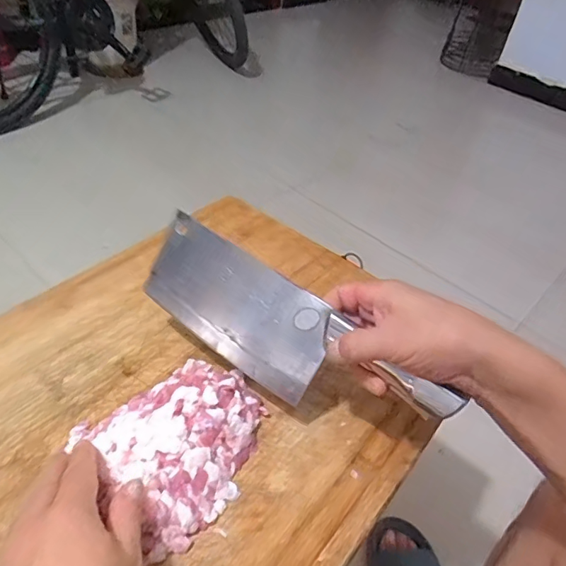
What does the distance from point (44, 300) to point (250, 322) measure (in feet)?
0.780

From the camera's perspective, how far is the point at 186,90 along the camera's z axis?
205.5 centimetres

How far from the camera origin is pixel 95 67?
6.711 ft

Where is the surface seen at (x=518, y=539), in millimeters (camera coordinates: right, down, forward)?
(230, 251, 468)

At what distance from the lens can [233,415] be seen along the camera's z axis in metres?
0.394

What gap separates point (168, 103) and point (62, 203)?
76.9 cm

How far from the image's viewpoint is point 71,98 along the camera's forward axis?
2.030 metres

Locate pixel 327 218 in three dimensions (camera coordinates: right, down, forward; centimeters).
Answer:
(13.9, -20.4, 151.1)

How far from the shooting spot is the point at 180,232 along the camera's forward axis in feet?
1.420

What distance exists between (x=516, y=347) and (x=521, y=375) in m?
0.018

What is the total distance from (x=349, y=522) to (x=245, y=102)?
1905mm

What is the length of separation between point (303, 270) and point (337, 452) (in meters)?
0.229

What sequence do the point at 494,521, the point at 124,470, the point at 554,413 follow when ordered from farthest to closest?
the point at 494,521 → the point at 124,470 → the point at 554,413

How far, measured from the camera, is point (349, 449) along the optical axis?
1.345 feet

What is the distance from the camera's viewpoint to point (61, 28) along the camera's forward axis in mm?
1744

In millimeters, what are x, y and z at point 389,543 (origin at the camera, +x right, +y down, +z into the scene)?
(172, 421, 775)

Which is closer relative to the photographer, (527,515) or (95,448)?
(95,448)

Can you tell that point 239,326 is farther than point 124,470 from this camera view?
Yes

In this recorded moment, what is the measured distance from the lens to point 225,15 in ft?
7.708

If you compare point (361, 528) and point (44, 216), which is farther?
point (44, 216)

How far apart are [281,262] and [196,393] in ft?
0.764

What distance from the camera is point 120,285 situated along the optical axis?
522 mm

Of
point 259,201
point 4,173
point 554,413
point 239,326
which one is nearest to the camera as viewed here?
point 554,413
